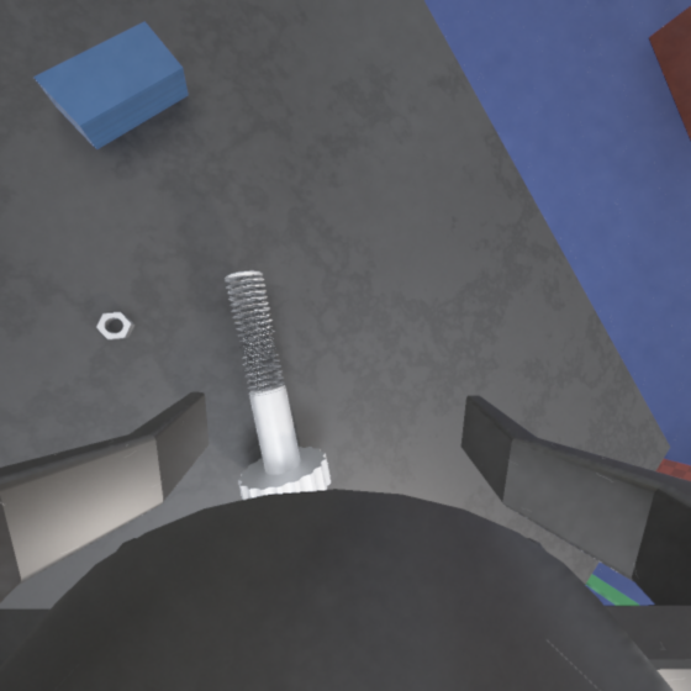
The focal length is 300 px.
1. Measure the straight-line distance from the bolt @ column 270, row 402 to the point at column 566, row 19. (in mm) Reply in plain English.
Measured point to point, the bolt @ column 270, row 402 and the point at column 566, row 19 are 2085 mm apart.
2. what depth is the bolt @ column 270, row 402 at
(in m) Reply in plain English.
The z-distance from the camera to the bolt @ column 270, row 402 is 0.156 m.
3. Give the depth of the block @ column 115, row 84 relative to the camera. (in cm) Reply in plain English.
The block @ column 115, row 84 has a depth from the camera of 14.7 cm.
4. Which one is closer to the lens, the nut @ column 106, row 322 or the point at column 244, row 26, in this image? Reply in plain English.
Depth-wise, of the nut @ column 106, row 322 and the point at column 244, row 26, the nearer is the nut @ column 106, row 322.
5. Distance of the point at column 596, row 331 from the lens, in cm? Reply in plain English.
Seen from the camera, the point at column 596, row 331 lies at a depth of 28.9 cm.
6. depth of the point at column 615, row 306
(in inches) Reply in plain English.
The point at column 615, row 306 appears at a camera distance of 55.3 in.
